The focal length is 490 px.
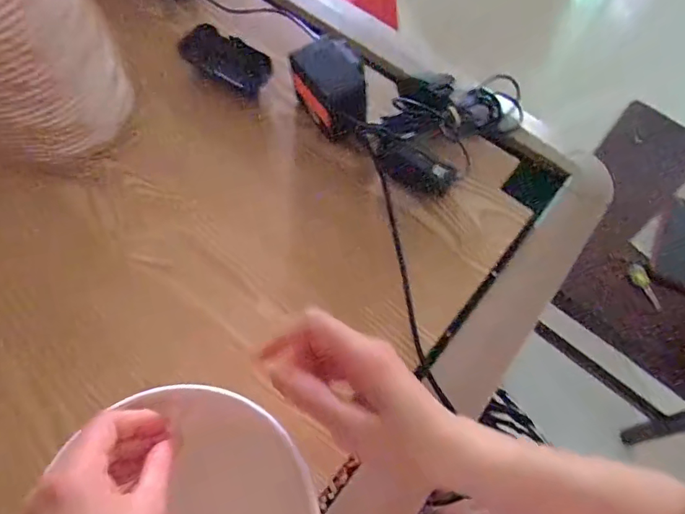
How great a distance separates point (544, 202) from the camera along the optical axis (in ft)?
1.625

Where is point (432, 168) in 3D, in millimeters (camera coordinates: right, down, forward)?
(91, -89, 490)

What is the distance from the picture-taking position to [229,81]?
55.7cm

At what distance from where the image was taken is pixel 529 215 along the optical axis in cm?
48.7

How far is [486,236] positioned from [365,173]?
13.5 cm

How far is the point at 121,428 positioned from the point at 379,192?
302 millimetres

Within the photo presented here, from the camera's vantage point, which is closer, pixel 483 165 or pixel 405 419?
pixel 405 419

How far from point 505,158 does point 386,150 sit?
4.95 inches

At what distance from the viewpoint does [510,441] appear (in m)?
0.310

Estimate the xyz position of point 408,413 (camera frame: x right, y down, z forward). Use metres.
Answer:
(0.038, 0.091, 0.282)

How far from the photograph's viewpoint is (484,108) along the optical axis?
1.723 ft

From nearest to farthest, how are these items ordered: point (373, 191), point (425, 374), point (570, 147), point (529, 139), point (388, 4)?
point (425, 374) → point (373, 191) → point (529, 139) → point (388, 4) → point (570, 147)

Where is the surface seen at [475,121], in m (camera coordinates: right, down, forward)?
(0.142, -0.144, 0.520)

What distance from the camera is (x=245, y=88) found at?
1.817 ft

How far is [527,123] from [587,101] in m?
0.939

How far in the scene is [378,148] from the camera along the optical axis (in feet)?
1.593

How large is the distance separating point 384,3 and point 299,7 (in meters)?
0.320

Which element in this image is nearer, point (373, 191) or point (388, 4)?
point (373, 191)

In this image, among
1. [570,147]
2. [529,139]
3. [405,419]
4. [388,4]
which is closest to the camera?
[405,419]

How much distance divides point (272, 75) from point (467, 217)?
269 mm

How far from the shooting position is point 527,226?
0.485m

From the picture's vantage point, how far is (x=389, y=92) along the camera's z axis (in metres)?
0.511

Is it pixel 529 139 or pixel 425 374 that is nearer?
pixel 425 374
